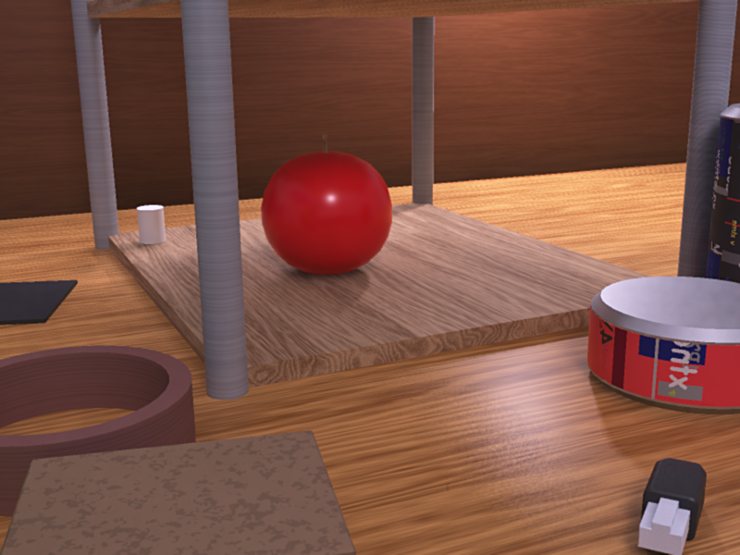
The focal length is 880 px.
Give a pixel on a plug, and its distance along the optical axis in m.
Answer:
(672, 505), 0.251 m

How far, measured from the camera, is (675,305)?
0.362m

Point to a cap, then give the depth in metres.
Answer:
(151,225), 0.595 metres

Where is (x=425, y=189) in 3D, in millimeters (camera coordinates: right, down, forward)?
(46, -74, 730)

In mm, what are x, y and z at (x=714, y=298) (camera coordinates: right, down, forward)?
(146, 9, 372)

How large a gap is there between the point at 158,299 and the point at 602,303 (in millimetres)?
244

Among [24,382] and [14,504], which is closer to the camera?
[14,504]

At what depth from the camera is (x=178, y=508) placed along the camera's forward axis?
9.19 inches

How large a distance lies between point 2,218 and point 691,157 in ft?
1.995

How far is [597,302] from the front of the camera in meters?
0.375

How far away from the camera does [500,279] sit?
500mm

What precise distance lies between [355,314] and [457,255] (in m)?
0.135

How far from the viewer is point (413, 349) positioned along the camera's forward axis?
1.331 feet

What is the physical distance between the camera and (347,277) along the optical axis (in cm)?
50.8

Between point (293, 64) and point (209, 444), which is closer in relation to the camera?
point (209, 444)

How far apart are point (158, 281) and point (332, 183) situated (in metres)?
0.118

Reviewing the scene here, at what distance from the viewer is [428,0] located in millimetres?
397

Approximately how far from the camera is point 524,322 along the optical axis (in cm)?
43.0
